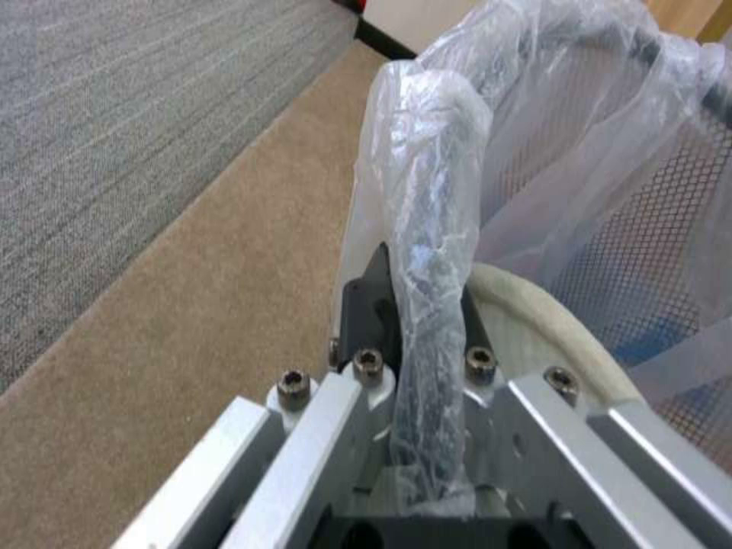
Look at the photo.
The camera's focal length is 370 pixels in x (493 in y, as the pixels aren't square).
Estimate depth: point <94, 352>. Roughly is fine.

40 cm

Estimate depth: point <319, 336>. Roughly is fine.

52 cm

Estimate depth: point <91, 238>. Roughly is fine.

47 cm

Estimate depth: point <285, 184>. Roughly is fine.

66 cm

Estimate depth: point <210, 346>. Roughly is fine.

46 cm

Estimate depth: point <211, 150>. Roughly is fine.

63 cm

